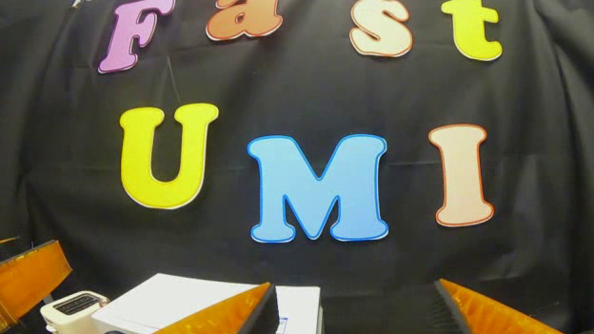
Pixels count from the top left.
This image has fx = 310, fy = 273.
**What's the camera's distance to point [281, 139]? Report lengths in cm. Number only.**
76.6

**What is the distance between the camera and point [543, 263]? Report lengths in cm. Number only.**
60.7

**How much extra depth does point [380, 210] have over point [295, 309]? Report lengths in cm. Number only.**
18.6

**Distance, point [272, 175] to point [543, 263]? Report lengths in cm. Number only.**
80.6

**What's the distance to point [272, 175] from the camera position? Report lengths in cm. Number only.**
75.9

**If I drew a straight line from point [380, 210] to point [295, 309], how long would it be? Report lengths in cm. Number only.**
34.2

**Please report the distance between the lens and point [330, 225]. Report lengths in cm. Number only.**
73.3

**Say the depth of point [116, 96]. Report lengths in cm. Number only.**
77.4

